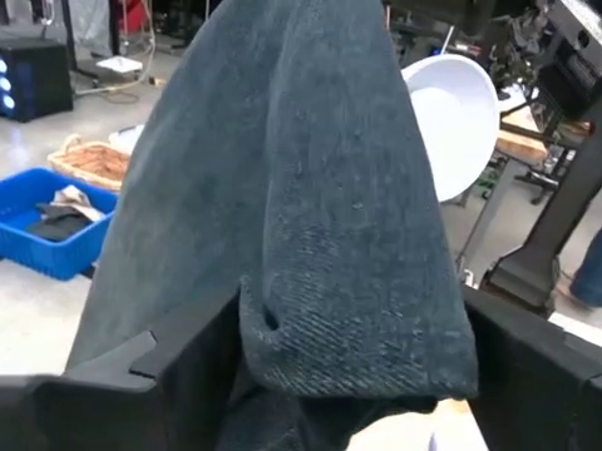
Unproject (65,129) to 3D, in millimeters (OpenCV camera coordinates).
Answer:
(-1670, -681, 2885)

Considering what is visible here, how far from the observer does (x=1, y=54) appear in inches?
103.87

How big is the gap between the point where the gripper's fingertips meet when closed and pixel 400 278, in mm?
27

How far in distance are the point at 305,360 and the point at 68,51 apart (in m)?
3.868

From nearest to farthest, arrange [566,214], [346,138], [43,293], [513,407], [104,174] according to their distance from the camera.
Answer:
[513,407] → [346,138] → [566,214] → [43,293] → [104,174]

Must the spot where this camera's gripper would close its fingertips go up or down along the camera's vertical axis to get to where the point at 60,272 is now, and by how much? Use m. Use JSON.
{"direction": "down", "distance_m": 0.176}

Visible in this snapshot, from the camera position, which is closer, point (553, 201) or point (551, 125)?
point (553, 201)

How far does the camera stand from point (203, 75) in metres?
0.136

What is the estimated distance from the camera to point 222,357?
8.5 centimetres

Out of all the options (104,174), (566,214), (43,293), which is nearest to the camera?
(566,214)

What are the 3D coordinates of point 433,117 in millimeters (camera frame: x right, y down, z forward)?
(124, -101, 378)

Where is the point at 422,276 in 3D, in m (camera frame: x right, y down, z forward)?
(0.026, 0.011, 0.085)

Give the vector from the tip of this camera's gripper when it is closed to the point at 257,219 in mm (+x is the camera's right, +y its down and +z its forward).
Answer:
(-24, -22, 10)

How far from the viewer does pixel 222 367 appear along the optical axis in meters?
0.085

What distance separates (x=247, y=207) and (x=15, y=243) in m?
1.940

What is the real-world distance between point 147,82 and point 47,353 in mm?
3326

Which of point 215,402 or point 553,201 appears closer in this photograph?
point 215,402

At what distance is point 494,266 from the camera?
530 millimetres

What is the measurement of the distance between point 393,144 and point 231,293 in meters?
0.051

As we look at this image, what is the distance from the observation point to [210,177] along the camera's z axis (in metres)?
0.132

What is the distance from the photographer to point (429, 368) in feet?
0.261

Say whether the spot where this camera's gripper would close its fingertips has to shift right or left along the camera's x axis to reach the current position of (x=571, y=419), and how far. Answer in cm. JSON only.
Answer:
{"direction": "right", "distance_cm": 2.9}

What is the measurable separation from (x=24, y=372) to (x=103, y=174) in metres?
1.210

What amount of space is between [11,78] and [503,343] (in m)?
3.442

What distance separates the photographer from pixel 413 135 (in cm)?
9.3

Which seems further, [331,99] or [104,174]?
[104,174]

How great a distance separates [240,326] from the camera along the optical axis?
0.310ft
